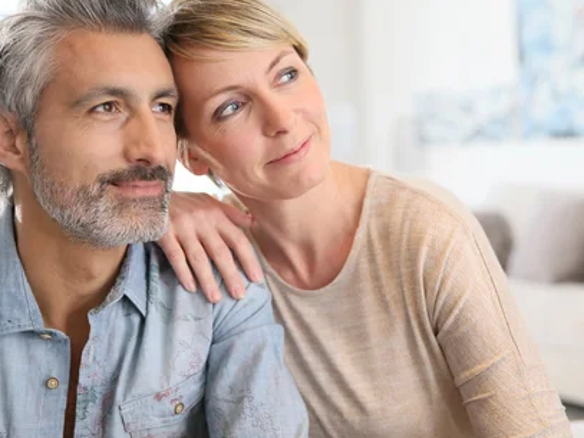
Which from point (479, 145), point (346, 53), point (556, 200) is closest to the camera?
point (556, 200)

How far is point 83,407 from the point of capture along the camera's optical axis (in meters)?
1.54

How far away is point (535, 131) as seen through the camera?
5.73 meters

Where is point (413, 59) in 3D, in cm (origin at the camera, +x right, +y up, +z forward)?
(84, 110, 664)

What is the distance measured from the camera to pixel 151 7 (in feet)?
5.41

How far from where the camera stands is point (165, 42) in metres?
1.72

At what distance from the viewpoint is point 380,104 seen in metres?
7.01

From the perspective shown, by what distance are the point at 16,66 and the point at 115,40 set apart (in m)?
0.17

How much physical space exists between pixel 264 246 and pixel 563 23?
161 inches

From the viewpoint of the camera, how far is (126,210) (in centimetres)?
152

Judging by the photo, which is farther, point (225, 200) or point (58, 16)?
point (225, 200)

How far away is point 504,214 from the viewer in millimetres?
5183

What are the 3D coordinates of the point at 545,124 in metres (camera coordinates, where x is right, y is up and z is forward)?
(1.49, 0.56, 5.65)

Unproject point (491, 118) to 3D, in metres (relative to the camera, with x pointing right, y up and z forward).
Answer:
(1.25, 0.63, 6.01)

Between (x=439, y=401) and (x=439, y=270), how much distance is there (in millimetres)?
252

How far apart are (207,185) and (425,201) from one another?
15.5 feet

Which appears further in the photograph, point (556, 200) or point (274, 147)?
point (556, 200)

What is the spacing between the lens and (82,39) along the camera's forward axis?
5.10 feet

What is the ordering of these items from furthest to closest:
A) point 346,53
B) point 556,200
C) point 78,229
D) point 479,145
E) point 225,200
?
point 346,53 → point 479,145 → point 556,200 → point 225,200 → point 78,229

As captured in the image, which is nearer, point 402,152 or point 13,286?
point 13,286

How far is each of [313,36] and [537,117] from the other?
2.04 metres

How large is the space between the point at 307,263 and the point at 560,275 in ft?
10.0

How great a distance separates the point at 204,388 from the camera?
1.63 metres
